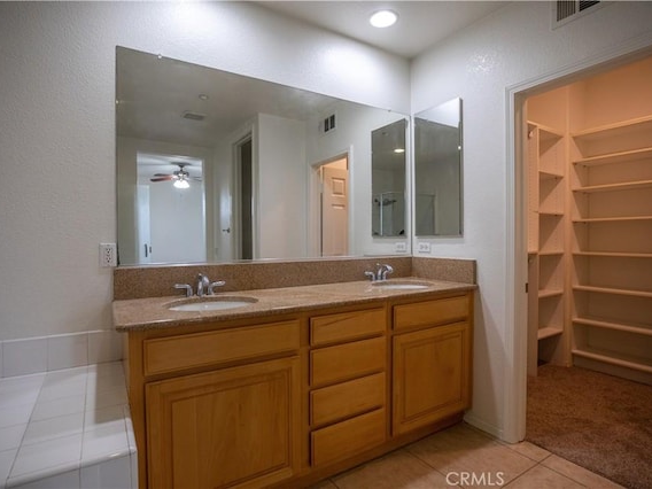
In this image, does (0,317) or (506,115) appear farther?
(506,115)

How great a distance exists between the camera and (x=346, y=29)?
7.54 ft

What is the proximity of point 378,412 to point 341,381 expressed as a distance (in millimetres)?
306

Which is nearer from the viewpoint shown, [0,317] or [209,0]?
[0,317]

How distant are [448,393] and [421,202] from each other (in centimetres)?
128

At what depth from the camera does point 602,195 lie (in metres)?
3.27

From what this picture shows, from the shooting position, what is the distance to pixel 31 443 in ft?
3.34

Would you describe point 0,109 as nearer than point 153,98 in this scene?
Yes

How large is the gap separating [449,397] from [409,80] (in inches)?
87.2

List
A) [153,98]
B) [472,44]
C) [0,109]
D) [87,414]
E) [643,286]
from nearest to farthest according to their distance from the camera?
1. [87,414]
2. [0,109]
3. [153,98]
4. [472,44]
5. [643,286]

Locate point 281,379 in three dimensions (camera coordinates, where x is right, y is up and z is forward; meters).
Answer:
(-0.19, -0.58, 1.54)

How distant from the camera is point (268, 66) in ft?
6.91

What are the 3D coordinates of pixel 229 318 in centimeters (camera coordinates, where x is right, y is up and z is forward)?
(-38, -29, 139)

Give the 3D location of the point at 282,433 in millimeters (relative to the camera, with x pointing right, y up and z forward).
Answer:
(-187, -816, 1549)

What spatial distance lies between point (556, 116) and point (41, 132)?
3.76 meters

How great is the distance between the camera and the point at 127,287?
1.70 metres

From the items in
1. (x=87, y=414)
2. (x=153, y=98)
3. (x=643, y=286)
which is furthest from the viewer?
(x=643, y=286)

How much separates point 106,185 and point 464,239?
2052 mm

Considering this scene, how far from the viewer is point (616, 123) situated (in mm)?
3037

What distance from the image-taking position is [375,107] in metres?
2.57

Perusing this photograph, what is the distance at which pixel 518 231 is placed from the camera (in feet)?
6.81

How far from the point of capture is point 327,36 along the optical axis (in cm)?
231

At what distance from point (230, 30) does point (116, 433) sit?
6.47ft
